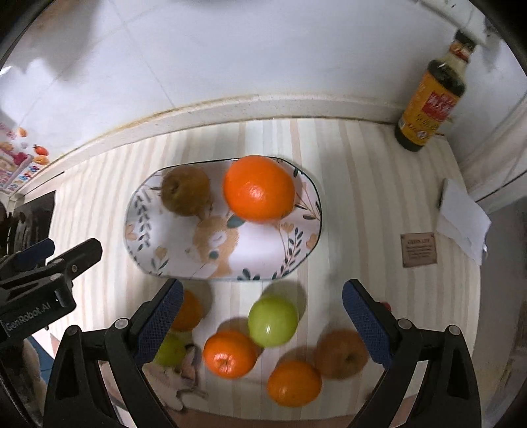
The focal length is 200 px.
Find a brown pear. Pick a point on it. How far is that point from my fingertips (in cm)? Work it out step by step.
Where the fingertips would meet: at (264, 279), depth ≈ 12.9 cm
Brown pear: at (185, 190), depth ≈ 21.7 cm
Ahead = object depth − fingertip depth = 21.7 − 12.9 = 8.8 cm
Right of the fingertips ≈ -8.9 cm
Down from the fingertips ≈ -7.4 cm
Straight-line distance = √(ahead² + right² + down²) = √(8.8² + (-8.9)² + (-7.4)²) = 14.5 cm
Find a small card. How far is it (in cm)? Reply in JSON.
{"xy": [419, 249], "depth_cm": 23.0}
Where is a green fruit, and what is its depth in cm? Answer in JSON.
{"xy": [169, 351], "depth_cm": 19.3}
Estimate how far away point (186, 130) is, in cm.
31.9
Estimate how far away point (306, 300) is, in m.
0.232
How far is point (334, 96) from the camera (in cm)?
26.1
